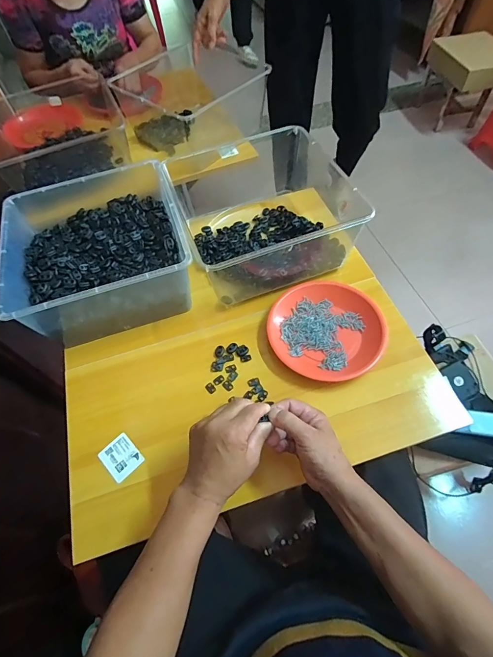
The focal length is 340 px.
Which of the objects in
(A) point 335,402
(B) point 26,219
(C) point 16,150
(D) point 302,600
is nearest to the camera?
(D) point 302,600

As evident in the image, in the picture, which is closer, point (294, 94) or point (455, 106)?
point (294, 94)

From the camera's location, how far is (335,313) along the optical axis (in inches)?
25.07

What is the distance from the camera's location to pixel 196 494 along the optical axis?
37.6 centimetres

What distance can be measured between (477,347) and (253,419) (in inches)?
29.47

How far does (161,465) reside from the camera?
0.507 metres

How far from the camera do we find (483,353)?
870 millimetres

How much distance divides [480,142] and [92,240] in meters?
1.949

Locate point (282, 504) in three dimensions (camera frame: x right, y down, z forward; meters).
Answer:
(0.097, 0.477, 0.923)

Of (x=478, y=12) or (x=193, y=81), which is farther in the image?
(x=478, y=12)

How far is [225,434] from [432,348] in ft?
2.247

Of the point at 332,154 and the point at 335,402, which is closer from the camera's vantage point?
the point at 335,402

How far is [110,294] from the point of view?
573mm

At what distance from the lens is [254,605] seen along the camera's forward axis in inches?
17.24

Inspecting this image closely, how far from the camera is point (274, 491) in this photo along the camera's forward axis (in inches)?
19.55

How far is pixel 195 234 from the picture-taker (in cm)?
74.6

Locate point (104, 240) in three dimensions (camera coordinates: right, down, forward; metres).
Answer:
(-0.274, -0.168, 0.662)

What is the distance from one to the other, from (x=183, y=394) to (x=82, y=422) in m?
0.166

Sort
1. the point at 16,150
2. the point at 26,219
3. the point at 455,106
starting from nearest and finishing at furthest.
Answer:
the point at 26,219, the point at 16,150, the point at 455,106

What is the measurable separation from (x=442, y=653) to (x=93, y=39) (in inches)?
65.26

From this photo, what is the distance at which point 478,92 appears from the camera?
6.138ft

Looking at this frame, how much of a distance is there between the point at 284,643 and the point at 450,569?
19.3 cm

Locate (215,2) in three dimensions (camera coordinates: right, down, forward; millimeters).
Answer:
(-71, -754, 811)
